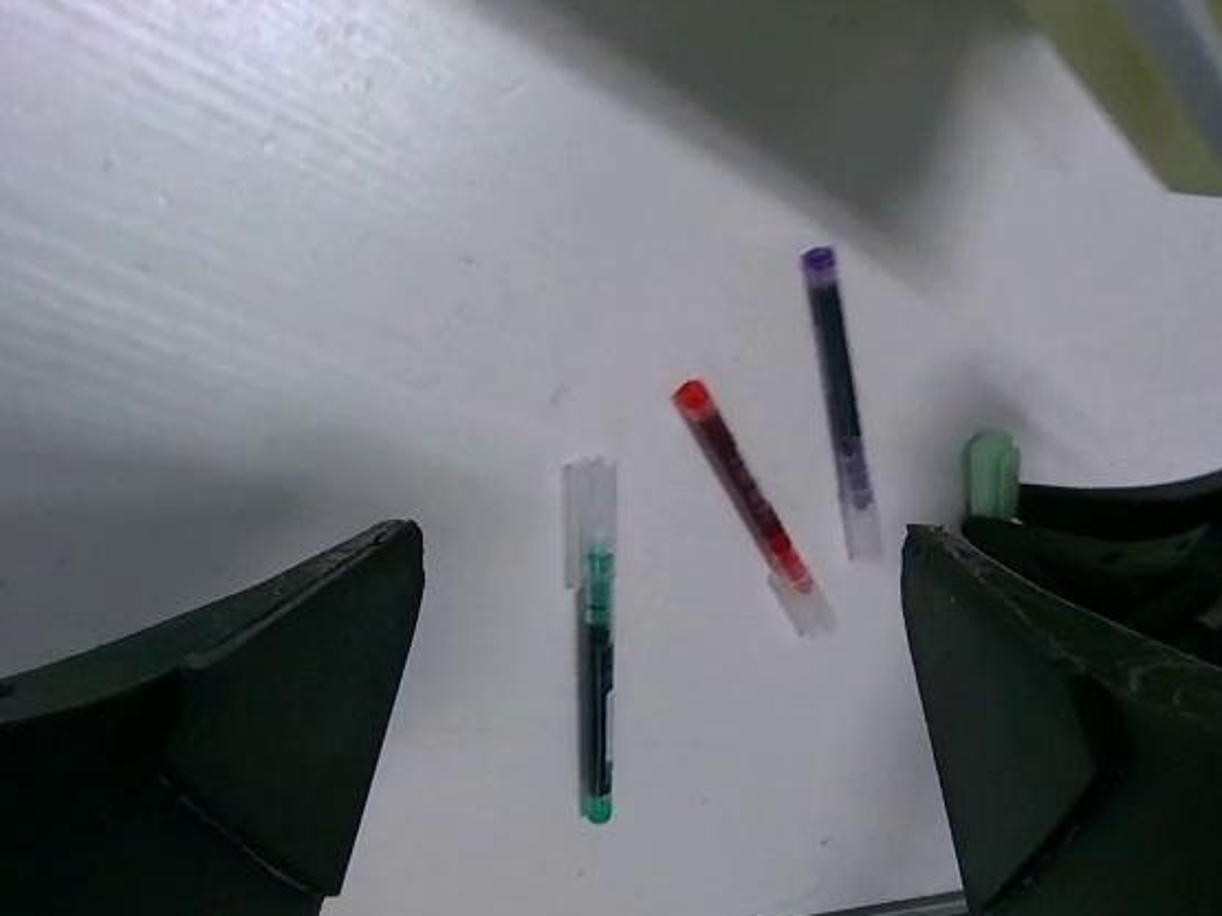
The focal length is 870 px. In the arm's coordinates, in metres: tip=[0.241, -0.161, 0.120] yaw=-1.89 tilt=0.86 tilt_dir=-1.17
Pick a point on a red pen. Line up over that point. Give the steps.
Red pen: pixel (789, 578)
Going straight down, the gripper lands at: (399, 397)
Gap right in the picture ≈ 0.145 m
Gap up in the picture ≈ -0.103 m
Picture right, in the arm's axes = (cos(yaw), sin(yaw)) = (cos(-1.89), sin(-1.89)) = (-0.314, -0.949)
Picture up, in the arm's axes = (-sin(yaw), cos(yaw)) = (0.949, -0.314)
Move = gap right * picture right + gap up * picture up = 0.145 * (-0.314, -0.949) + (-0.103) * (0.949, -0.314) = (-0.143, -0.105) m
New position = tip + move = (0.241, -0.161) + (-0.143, -0.105) = (0.098, -0.266) m
Distance to move = sqrt((-0.143)^2 + (-0.105)^2) = 0.177 m
Lined up already (within 0.02 m)? 0.177 >= 0.02, so no
